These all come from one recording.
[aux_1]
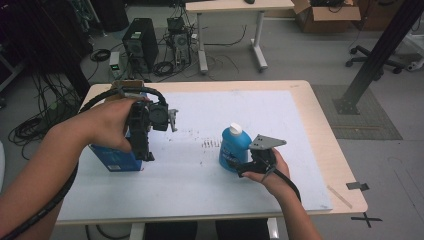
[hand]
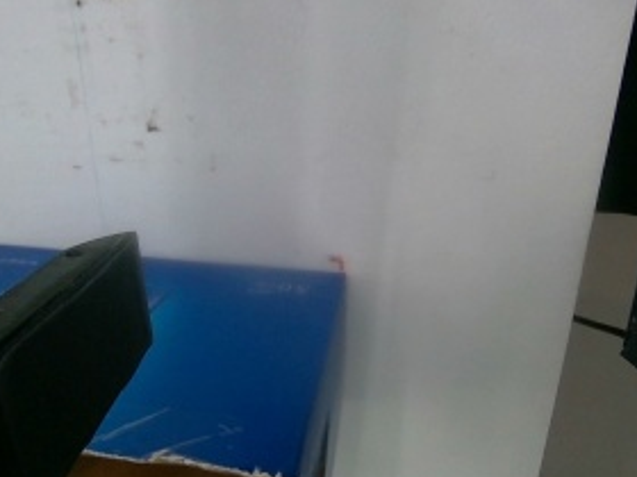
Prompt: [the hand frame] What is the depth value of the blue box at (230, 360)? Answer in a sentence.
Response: It's 21.7 centimeters away.

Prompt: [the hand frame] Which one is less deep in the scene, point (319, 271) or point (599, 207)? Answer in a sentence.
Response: Pretty sure it's point (319, 271).

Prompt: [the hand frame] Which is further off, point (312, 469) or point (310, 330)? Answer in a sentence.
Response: Point (310, 330), it's more distant.

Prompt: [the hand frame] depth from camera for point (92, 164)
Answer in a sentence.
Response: I'd estimate 30.7 centimeters.

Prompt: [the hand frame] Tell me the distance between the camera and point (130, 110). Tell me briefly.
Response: 29.2 centimeters from the camera.

